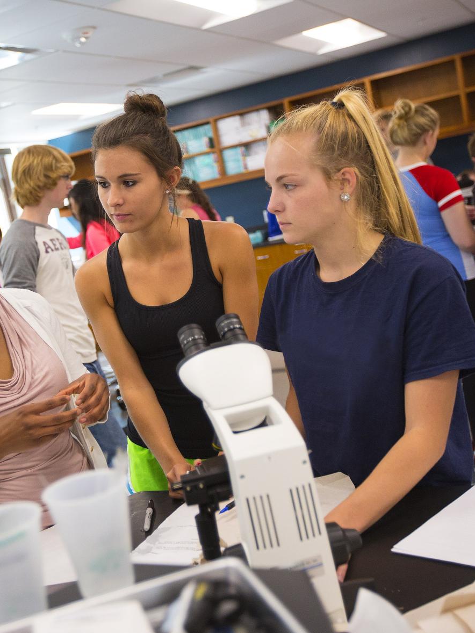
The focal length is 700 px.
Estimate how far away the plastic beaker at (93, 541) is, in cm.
63.4
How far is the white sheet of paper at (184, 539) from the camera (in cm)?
118.0
